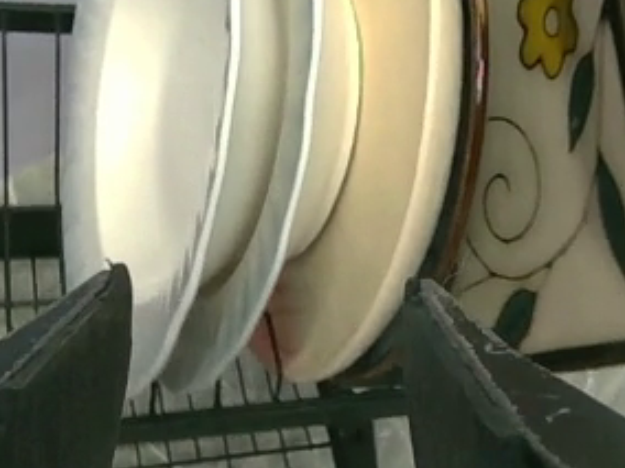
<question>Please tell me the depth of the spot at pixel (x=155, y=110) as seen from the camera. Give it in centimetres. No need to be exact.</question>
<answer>35</answer>
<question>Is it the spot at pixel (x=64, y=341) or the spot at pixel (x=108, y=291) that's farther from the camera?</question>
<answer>spot at pixel (x=108, y=291)</answer>
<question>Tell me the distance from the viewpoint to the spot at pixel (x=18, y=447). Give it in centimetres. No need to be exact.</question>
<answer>9</answer>
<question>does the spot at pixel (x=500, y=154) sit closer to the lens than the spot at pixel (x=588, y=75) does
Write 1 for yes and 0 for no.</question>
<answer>0</answer>
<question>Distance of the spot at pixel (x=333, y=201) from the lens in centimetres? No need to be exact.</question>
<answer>27</answer>
